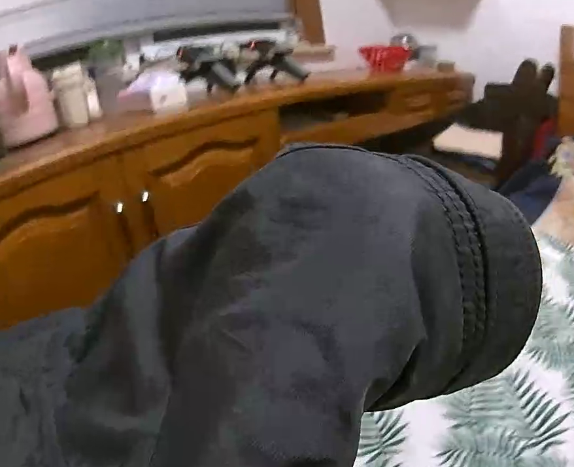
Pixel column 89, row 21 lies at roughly 37.7 inches from the camera.
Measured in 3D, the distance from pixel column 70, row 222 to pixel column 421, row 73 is 53.8 inches.
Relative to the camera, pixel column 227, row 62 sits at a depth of 43.4 inches.
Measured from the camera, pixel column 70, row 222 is 24.7 inches away.
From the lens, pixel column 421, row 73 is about 56.8 inches away.
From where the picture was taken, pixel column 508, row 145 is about 37.0 inches away.
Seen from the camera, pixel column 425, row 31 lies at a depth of 66.8 inches.
